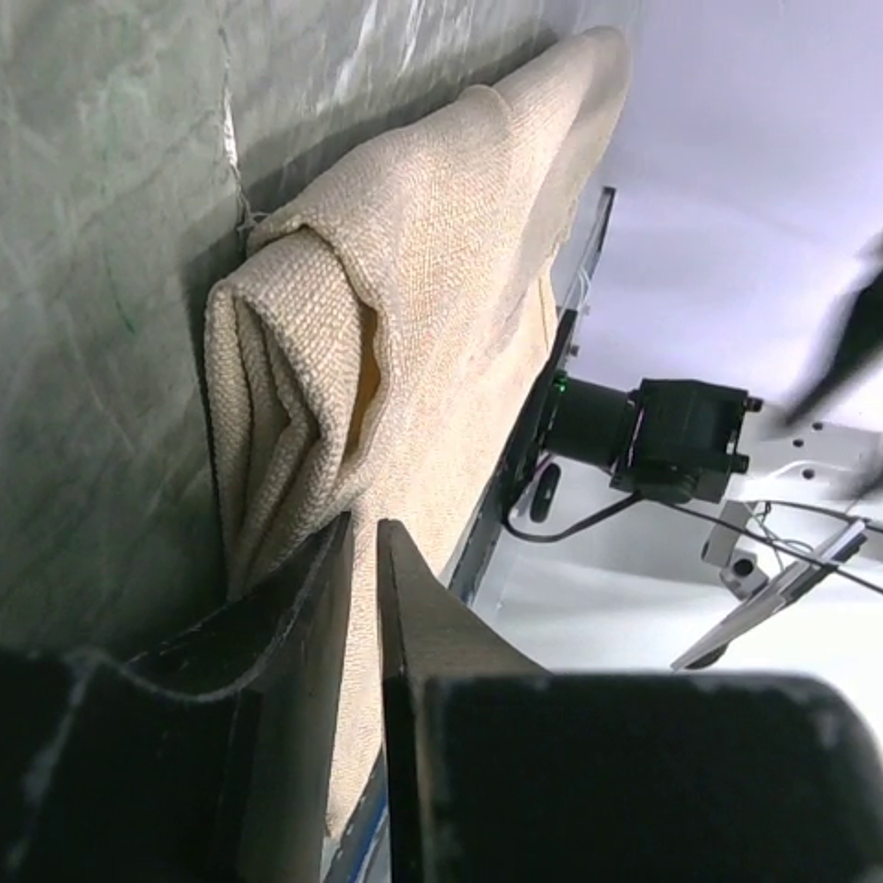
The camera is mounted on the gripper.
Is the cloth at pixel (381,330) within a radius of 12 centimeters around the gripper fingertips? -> yes
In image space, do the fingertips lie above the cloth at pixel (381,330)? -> no
